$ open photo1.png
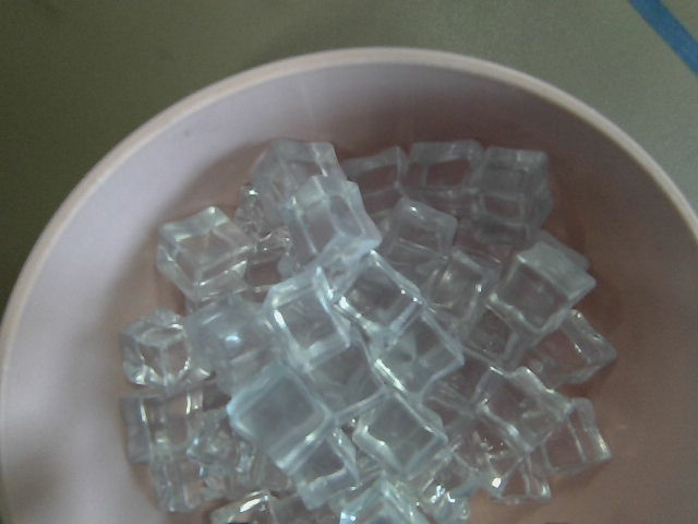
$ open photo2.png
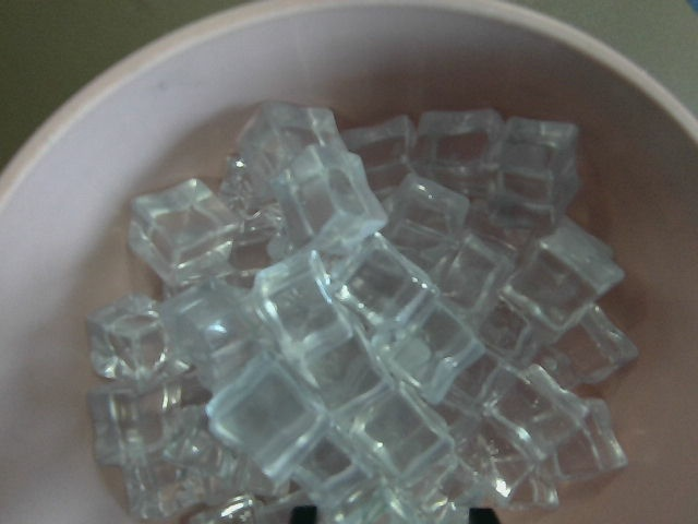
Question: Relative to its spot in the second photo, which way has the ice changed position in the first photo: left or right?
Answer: Left.

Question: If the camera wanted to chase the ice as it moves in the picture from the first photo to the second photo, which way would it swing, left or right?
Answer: Right.

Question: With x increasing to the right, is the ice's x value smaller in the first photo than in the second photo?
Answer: Yes.

